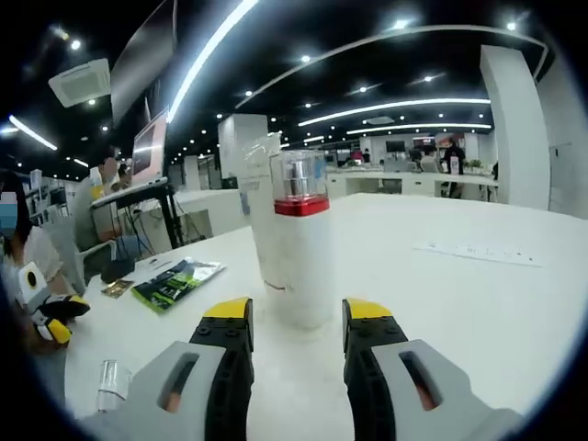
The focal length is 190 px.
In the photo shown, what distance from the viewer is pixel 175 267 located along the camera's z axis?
321 millimetres

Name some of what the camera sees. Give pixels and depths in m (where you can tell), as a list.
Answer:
- small clear cap (110,386)
- red-banded bottle (299,254): 0.151 m
- white strip (473,254)
- paler bottle (260,207): 0.186 m

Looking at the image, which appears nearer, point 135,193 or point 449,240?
point 449,240

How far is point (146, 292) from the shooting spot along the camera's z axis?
22.8 centimetres

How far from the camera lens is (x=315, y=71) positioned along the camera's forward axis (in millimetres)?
2783

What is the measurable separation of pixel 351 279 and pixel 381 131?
5363 millimetres

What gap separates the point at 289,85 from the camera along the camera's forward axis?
334.6cm

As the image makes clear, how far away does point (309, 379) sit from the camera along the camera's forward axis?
11.2 cm

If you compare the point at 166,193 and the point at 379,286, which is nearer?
the point at 379,286

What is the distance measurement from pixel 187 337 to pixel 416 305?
0.256 m

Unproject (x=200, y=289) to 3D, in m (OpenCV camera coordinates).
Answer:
(-0.148, 0.112, 0.255)

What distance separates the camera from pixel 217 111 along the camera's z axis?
12.922ft

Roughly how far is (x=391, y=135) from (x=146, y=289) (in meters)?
5.547

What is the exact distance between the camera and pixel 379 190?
284.9cm

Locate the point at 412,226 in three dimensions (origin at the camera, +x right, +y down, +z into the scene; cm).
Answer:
(28.8, 2.6, 43.0)

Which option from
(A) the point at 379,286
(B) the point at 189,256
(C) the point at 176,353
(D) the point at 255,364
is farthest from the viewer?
(B) the point at 189,256

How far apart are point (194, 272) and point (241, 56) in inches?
126.95

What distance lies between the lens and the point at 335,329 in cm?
16.8
